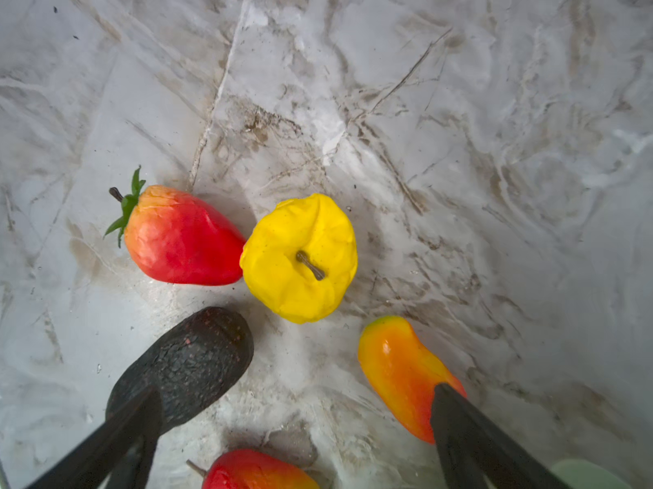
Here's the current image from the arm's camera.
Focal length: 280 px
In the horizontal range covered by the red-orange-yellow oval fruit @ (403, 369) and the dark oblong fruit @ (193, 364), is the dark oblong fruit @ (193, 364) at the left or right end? left
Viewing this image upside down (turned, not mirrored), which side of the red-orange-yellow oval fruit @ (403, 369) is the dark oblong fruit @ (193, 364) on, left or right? right
